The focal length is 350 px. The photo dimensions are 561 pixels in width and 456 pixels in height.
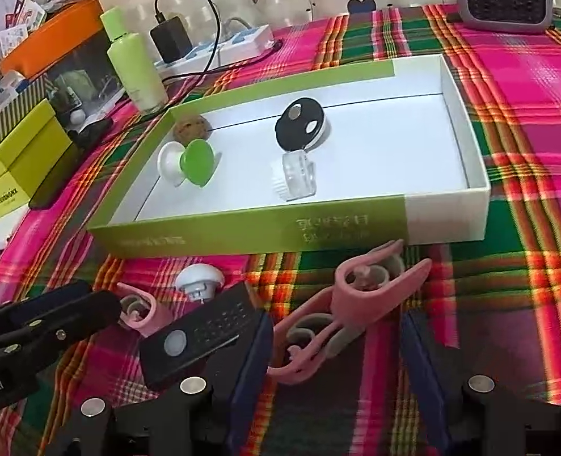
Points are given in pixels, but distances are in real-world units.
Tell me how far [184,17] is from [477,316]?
682 millimetres

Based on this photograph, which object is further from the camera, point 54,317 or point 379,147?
point 379,147

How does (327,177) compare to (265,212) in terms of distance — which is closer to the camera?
(265,212)

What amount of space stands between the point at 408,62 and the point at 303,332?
204mm

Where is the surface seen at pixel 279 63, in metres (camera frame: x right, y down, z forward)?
(-0.006, -0.195, 0.384)

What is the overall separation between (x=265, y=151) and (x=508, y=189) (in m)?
0.171

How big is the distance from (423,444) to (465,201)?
101 mm

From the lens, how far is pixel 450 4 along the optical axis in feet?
1.405

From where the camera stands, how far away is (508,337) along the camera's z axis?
115 millimetres

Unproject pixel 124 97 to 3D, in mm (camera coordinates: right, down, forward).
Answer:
(-295, -237, 569)

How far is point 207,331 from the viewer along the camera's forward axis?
146 mm

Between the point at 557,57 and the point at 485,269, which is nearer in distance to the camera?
the point at 485,269

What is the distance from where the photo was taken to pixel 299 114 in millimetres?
231

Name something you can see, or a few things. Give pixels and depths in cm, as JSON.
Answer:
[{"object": "pink clip", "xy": [336, 321], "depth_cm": 13.4}, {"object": "box", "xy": [251, 230], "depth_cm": 17.9}]

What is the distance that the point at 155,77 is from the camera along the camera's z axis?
1.340 ft

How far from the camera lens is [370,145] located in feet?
0.731

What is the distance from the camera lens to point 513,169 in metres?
0.168

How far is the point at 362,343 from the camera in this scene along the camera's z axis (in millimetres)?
140
